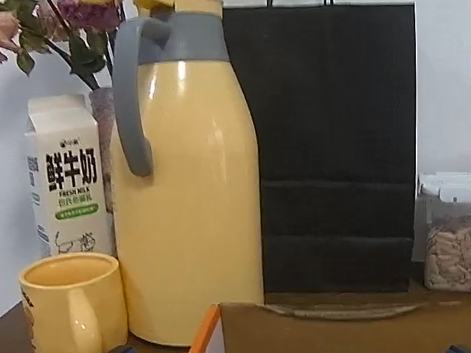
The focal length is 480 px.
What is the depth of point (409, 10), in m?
0.458
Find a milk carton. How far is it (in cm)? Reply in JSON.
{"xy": [66, 177], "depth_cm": 46.5}
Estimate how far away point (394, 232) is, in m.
0.530
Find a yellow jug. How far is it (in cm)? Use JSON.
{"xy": [187, 190], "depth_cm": 38.6}
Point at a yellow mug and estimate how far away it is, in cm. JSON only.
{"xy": [73, 310], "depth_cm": 33.4}
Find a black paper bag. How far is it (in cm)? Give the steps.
Position in the image: (333, 139)
Opposite edges: (319, 4), (324, 292)
Size in the image = √((324 - 319)² + (292 - 4)²) = 288 px
Actual size ≈ 32.8 cm
Depth = focal length × actual size / size in the image = 480 × 32.8 / 288 = 54.7 cm
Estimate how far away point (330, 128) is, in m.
0.511
